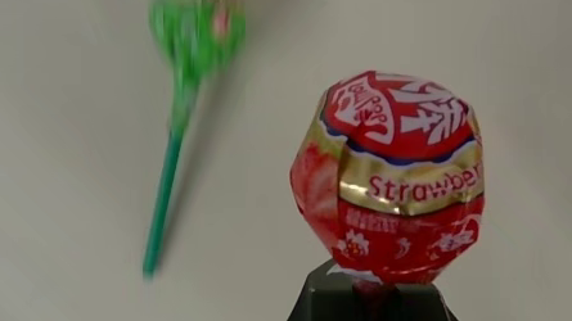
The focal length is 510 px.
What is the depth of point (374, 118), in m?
0.072
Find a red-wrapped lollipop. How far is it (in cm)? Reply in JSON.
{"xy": [388, 176], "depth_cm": 7.0}
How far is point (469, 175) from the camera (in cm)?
7.2
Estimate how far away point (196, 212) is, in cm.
19.4
